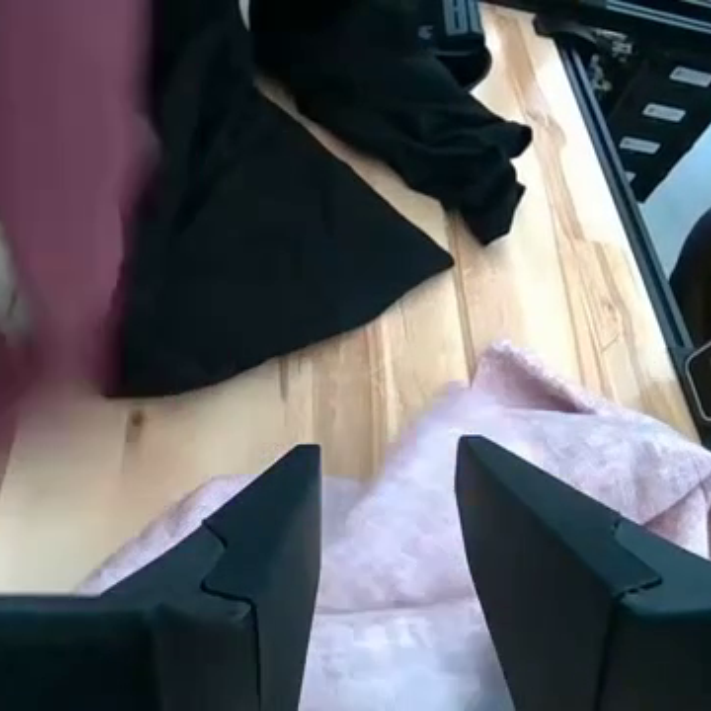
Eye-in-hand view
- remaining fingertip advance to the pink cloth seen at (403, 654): 7 centimeters
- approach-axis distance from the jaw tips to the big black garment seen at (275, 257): 27 centimeters
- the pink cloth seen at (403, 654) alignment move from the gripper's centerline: right by 1 centimeter and down by 11 centimeters
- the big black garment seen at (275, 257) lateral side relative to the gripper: left
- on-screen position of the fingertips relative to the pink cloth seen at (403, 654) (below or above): above
